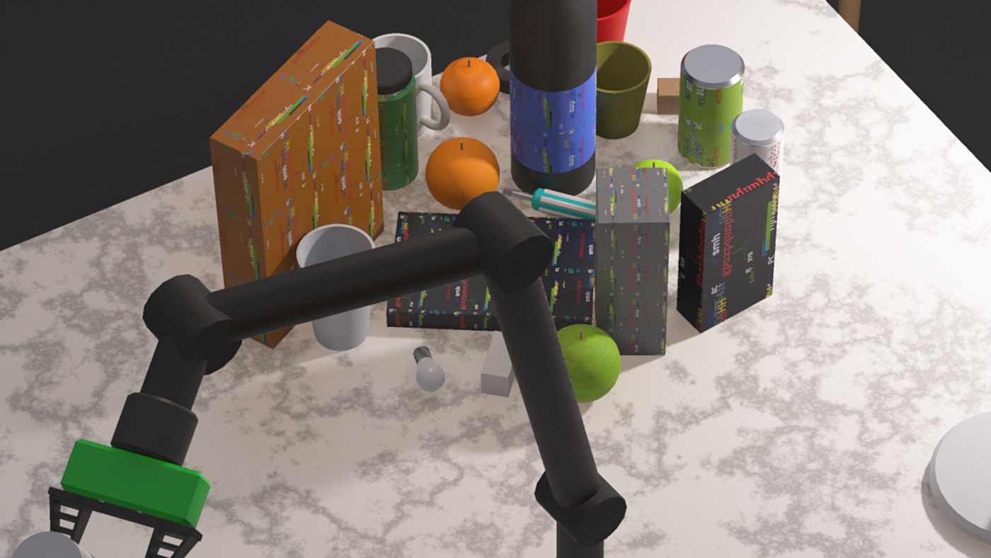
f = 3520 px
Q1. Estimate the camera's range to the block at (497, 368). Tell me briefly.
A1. The block at (497, 368) sits 11.3 ft from the camera.

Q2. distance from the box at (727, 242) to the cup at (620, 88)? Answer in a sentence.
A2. In the real scene, the box at (727, 242) and the cup at (620, 88) are separated by 1.1 ft, point to point.

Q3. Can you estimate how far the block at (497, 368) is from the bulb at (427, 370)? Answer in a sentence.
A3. In the real scene, the bulb at (427, 370) and the block at (497, 368) are separated by 0.2 ft, point to point.

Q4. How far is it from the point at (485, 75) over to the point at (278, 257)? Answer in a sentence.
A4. As the crow flies, the point at (485, 75) to the point at (278, 257) is 1.3 ft.

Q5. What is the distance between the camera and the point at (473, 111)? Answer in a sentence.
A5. The distance between the lens and the point at (473, 111) is 12.1 ft.

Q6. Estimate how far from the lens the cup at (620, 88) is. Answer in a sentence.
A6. The cup at (620, 88) has a depth from the camera of 12.2 ft.

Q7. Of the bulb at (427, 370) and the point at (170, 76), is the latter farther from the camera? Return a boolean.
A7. true

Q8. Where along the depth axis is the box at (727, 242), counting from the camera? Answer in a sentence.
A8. In camera coordinates, the box at (727, 242) has a depth of 11.3 ft.

